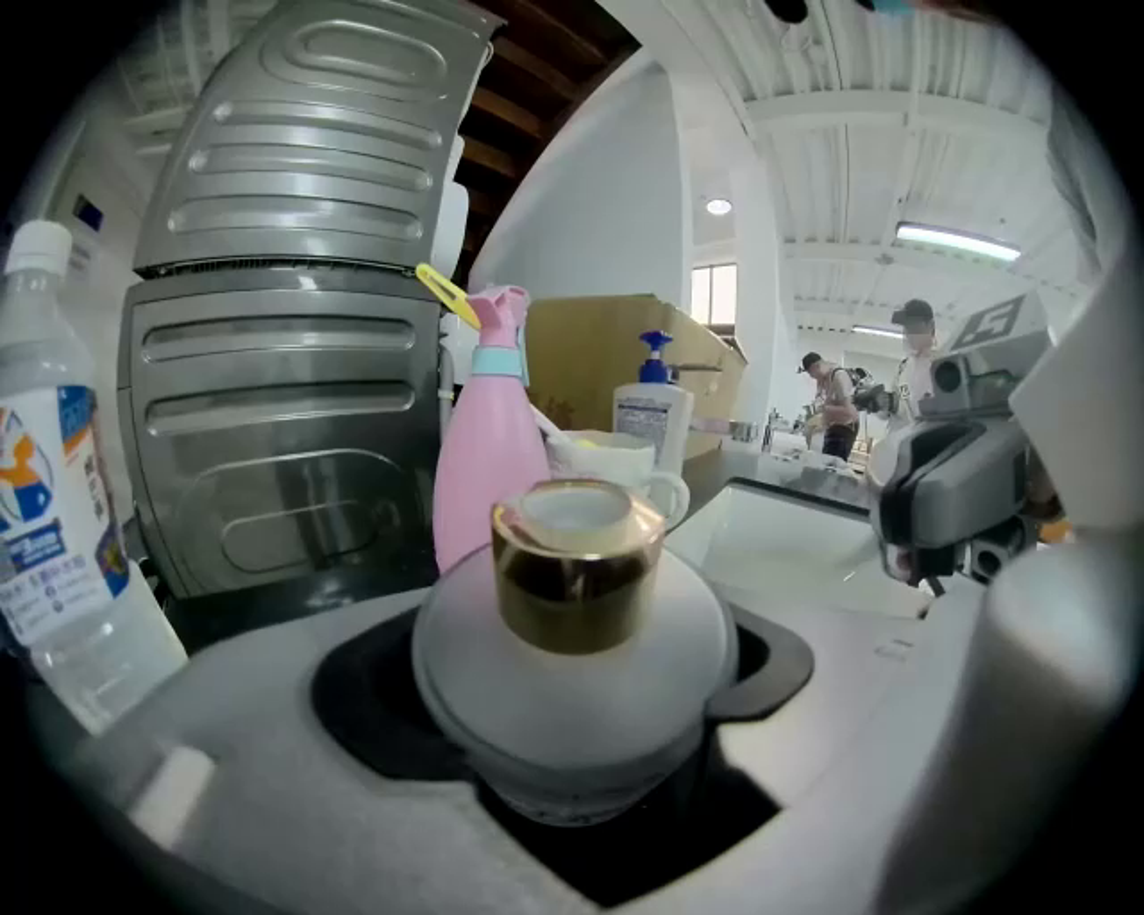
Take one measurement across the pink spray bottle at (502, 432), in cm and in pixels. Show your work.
Actual span ≈ 5.7 cm
Opposite edges: (447, 427), (541, 436)
Span in pixels = sqrt((541 - 447)^2 + (436 - 427)^2) = 94 px
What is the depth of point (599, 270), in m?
1.07
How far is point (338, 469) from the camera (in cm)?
33.1
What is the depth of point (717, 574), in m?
0.41
